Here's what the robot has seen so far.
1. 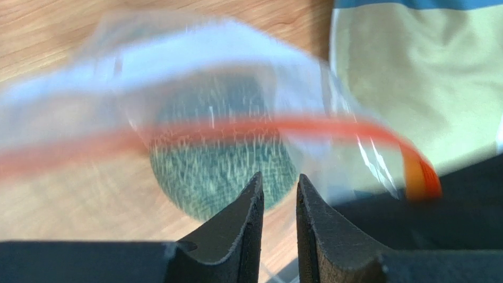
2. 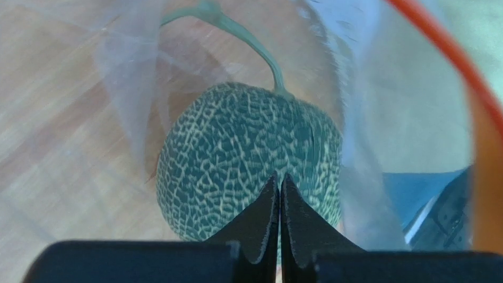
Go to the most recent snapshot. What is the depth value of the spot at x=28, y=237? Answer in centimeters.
23.8
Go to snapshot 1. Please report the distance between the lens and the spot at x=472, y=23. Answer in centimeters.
28.3
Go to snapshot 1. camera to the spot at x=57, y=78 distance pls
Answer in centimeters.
27.9
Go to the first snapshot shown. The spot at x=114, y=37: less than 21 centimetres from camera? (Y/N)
N
